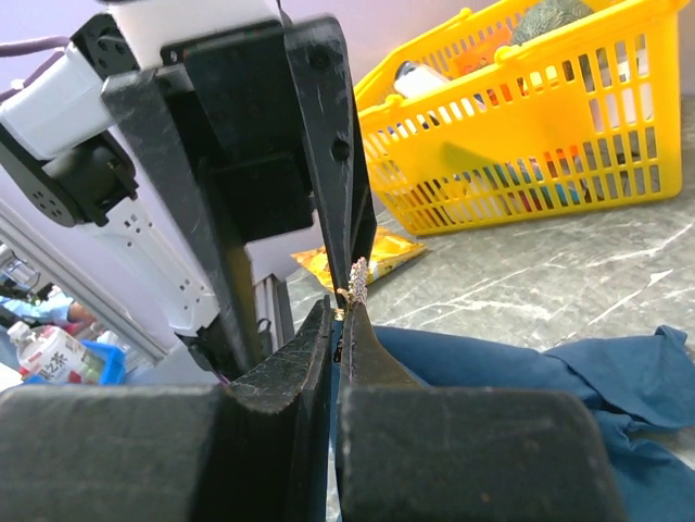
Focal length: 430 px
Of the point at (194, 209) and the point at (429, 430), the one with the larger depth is the point at (194, 209).
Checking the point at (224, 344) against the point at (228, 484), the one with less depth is the point at (228, 484).
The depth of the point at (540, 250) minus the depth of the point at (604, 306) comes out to 112 mm.
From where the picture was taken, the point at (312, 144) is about 165 mm away.
